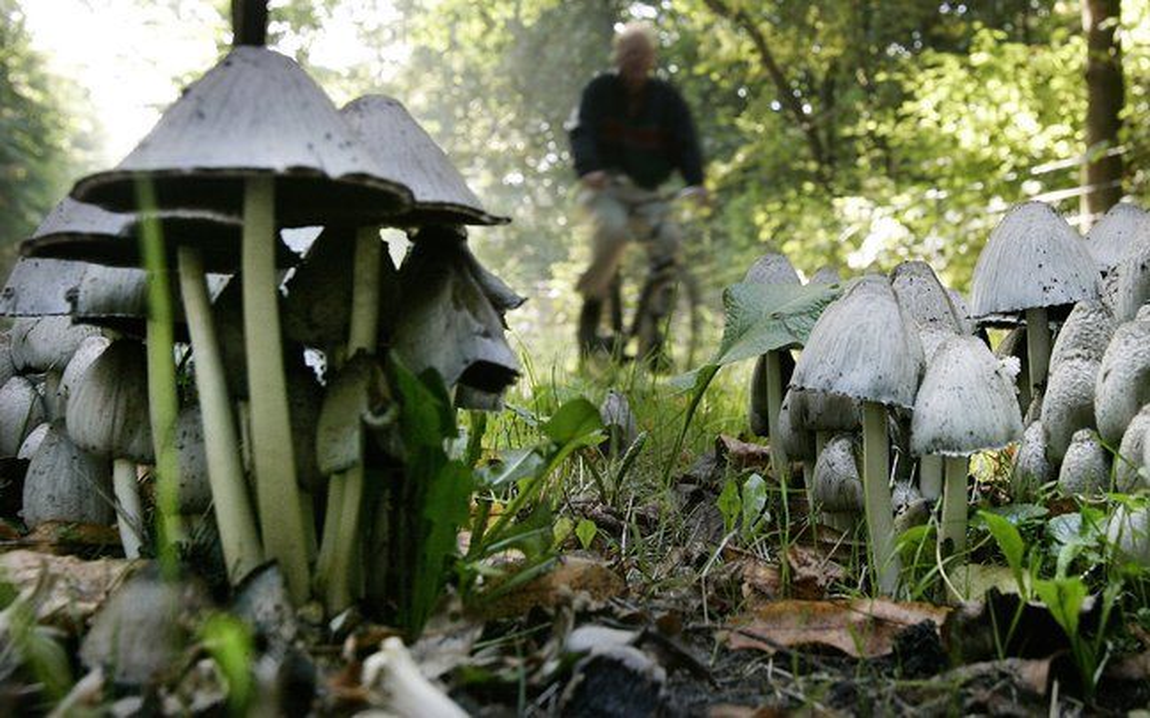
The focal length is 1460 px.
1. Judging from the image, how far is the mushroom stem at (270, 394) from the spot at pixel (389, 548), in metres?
0.057
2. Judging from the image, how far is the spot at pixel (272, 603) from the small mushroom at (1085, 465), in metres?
0.272
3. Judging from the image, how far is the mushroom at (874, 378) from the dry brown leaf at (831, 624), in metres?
0.071
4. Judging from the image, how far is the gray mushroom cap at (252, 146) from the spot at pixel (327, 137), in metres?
0.019
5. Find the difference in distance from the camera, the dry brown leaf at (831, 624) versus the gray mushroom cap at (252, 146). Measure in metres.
0.076
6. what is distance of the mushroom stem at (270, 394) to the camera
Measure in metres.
0.374
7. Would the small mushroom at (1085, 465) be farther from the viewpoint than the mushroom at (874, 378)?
yes
